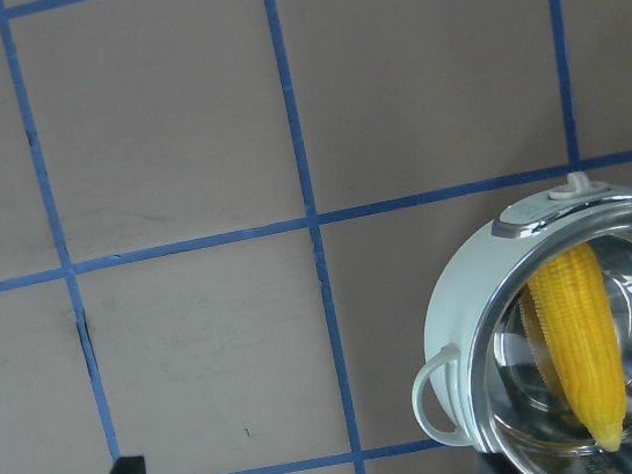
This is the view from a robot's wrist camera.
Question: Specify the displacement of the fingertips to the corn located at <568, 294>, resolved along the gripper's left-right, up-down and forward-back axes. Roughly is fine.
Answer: Right 9 inches, up 1 inch, forward 10 inches.

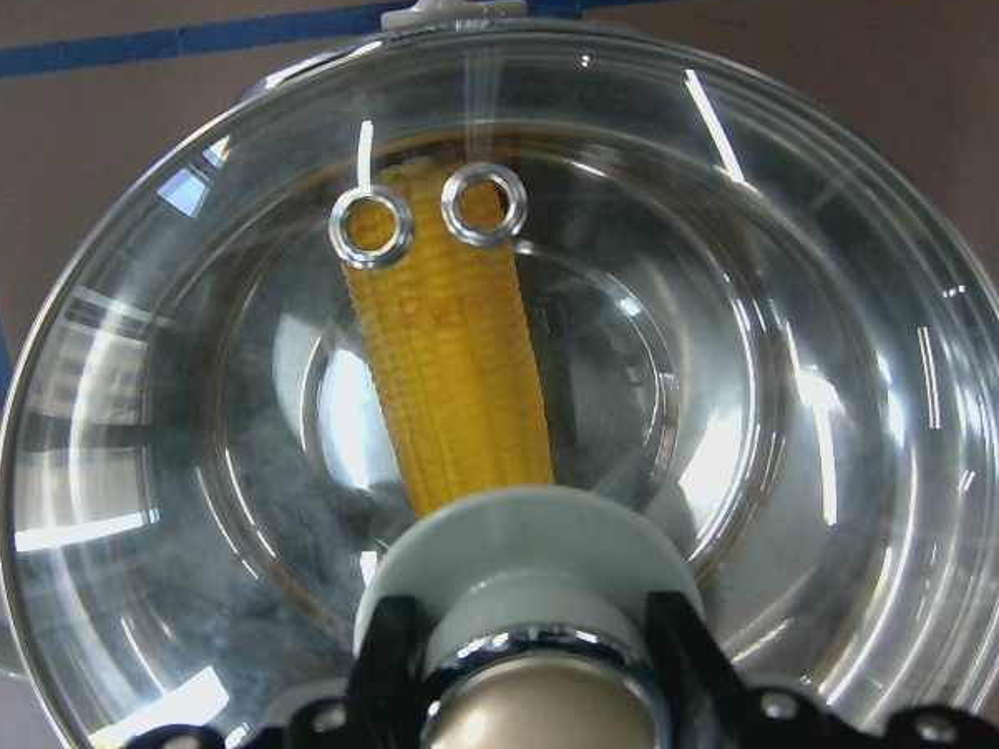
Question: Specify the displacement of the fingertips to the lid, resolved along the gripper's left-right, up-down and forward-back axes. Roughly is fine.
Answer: Right 3 inches, up 2 inches, forward 4 inches.

